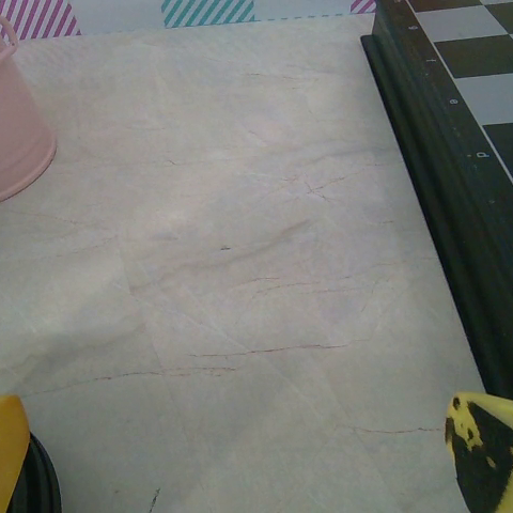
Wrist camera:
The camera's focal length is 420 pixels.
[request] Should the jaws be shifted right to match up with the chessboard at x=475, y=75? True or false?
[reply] True.
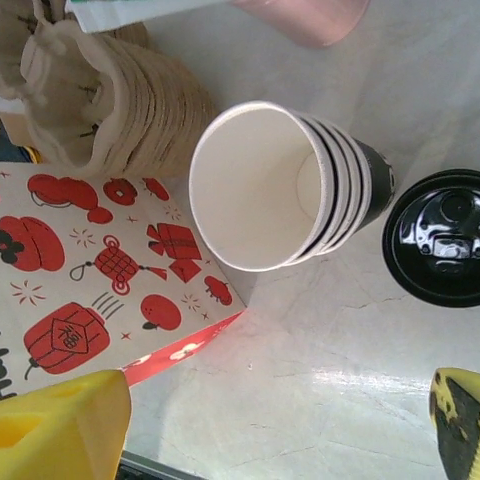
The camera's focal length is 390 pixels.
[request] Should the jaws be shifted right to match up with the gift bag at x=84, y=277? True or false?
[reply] False.
